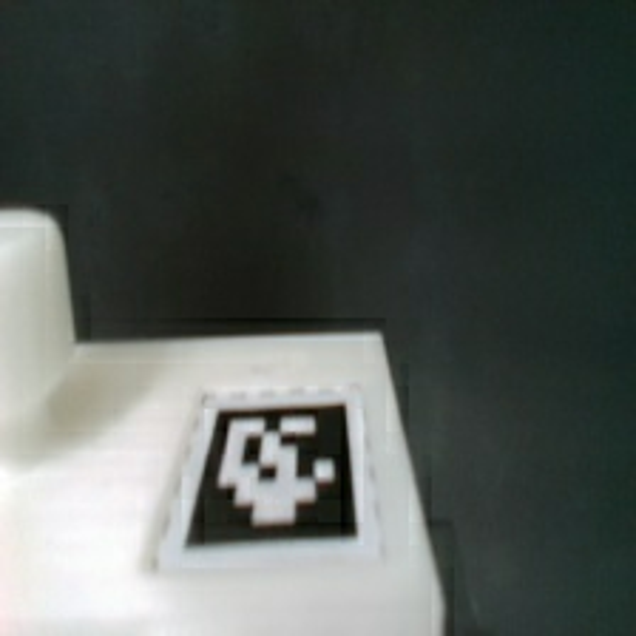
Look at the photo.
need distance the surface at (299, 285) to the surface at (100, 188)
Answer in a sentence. I'd say 0.063 m.
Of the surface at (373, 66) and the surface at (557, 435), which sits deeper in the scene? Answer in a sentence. It's the surface at (557, 435).
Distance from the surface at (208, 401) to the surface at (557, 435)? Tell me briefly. Best guess: 0.132 m.
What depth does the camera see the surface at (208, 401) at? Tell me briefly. 0.078 m.
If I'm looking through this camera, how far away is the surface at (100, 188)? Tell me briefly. Looks like 0.138 m.
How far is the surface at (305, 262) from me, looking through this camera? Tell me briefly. 0.144 m from the camera.
